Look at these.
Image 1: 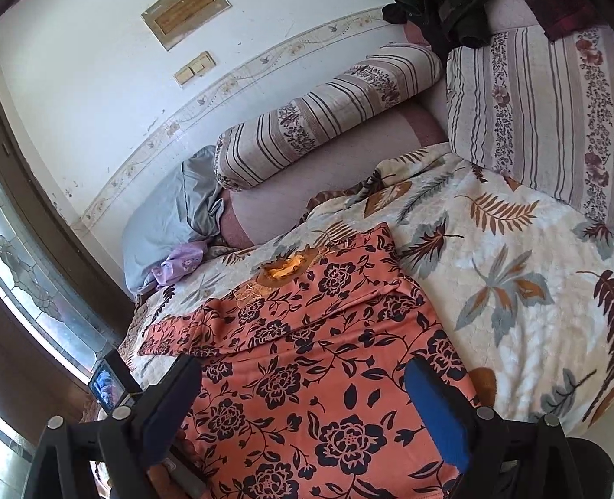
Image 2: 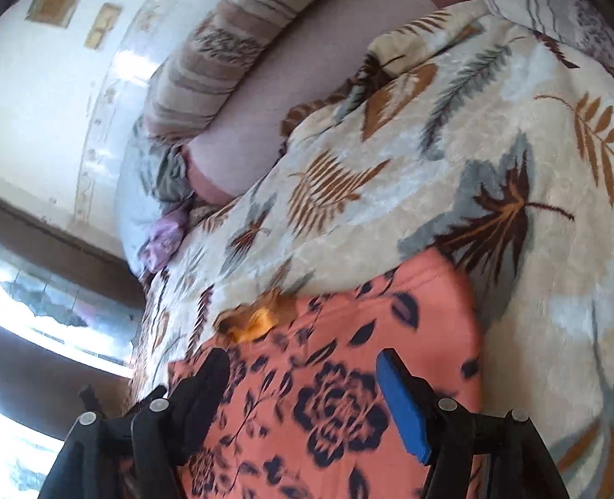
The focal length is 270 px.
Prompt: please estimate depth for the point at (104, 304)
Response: 101.2 cm

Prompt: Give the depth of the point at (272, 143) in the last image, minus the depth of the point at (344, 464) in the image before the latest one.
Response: 30.0 cm

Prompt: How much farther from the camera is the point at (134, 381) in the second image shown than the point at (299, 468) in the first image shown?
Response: 45.6 cm

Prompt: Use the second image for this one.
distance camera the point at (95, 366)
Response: 84.3 cm

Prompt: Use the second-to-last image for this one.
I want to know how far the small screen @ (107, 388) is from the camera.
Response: 23.5 cm

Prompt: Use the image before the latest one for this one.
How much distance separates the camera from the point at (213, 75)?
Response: 84.0 cm

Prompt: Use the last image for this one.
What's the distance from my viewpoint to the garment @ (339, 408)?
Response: 15.9 cm

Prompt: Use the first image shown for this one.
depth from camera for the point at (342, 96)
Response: 61.4 cm

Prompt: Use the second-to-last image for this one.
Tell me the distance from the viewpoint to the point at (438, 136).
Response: 70.4 cm

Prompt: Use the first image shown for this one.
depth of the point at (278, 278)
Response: 57.4 cm

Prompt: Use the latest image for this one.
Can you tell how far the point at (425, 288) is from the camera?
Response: 15.5 cm

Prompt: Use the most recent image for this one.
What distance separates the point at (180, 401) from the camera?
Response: 7.1 cm

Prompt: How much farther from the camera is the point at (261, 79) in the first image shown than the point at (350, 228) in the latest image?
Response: 58.5 cm

